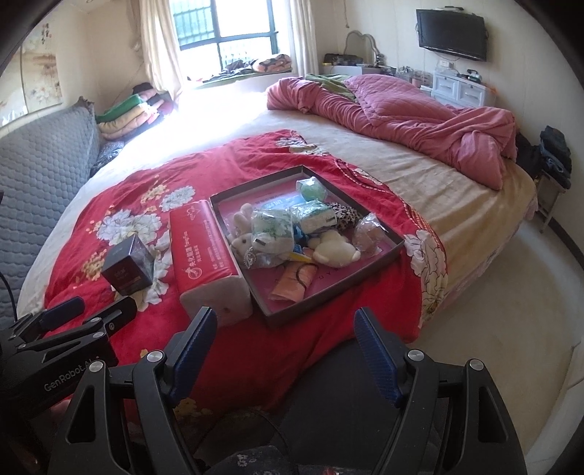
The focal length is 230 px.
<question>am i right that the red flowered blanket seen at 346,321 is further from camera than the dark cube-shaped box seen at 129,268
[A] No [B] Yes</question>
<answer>[A]</answer>
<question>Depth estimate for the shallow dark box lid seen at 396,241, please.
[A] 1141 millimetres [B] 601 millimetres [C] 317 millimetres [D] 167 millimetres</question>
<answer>[C]</answer>
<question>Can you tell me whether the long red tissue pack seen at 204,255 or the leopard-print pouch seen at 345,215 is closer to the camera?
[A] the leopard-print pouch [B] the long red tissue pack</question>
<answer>[B]</answer>
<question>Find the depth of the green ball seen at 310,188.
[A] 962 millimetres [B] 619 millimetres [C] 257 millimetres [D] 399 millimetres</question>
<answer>[D]</answer>
